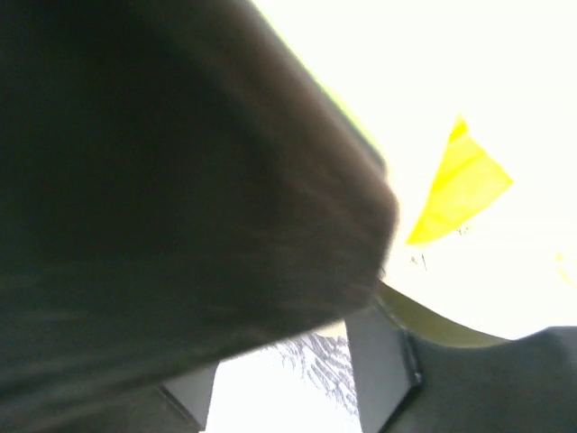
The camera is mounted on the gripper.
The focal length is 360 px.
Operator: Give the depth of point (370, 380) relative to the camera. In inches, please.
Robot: 3.3 in
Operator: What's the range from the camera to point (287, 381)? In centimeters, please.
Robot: 18.4 cm
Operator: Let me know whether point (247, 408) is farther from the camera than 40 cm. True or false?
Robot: false
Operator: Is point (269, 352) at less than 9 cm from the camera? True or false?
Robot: false
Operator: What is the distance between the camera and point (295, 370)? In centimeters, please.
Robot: 18.3 cm
